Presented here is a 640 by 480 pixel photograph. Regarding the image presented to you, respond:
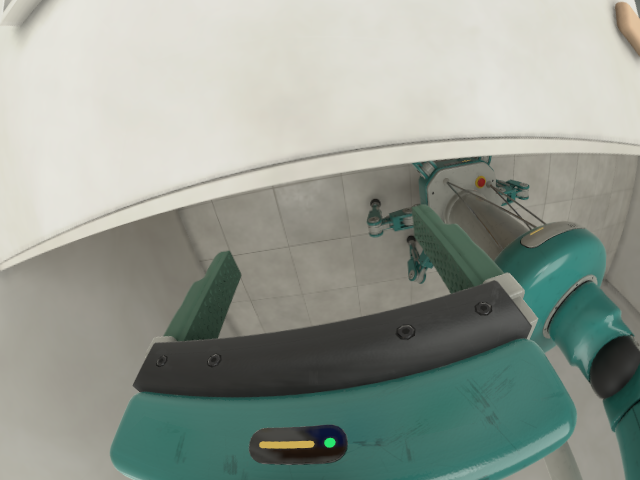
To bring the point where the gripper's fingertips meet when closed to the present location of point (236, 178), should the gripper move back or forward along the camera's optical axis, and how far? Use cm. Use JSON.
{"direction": "forward", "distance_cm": 4.0}

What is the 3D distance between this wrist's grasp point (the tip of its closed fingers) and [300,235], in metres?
1.065

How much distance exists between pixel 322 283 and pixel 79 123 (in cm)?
126.2

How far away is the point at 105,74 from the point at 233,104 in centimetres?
13.9

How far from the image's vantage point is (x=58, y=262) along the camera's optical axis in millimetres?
455

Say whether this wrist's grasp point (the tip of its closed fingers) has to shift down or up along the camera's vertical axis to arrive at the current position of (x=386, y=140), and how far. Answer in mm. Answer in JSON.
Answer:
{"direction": "up", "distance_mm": 78}

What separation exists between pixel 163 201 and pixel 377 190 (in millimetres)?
1007

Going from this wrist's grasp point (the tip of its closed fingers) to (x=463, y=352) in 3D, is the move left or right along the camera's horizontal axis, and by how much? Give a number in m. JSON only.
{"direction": "right", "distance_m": 0.030}

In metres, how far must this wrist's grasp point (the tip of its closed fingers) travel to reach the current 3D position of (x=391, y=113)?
0.112

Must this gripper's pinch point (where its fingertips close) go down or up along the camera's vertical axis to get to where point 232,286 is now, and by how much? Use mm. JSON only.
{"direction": "down", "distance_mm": 26}

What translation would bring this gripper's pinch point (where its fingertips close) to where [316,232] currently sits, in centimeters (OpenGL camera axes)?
(-1.7, 3.7, -105.4)

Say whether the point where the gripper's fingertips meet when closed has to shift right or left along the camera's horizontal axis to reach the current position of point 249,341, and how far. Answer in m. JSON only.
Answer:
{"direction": "left", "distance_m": 0.020}

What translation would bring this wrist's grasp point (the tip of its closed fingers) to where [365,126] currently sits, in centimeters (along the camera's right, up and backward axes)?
(3.3, 8.6, -2.7)

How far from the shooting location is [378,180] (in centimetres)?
108.8

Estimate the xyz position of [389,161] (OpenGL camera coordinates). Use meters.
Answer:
(0.053, 0.060, -0.187)

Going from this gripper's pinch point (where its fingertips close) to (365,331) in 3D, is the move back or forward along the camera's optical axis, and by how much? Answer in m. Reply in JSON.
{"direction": "back", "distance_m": 0.093}

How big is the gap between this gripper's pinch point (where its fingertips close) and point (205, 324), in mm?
79

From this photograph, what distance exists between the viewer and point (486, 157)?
0.781 meters

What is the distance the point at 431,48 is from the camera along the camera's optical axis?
14.7 cm

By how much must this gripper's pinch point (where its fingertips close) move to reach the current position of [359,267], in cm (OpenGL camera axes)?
(19.9, -13.7, -114.9)
